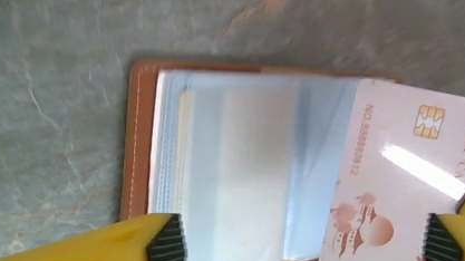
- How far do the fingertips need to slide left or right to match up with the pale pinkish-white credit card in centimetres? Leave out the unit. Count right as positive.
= 4.0
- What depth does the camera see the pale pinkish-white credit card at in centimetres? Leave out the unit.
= 15.8
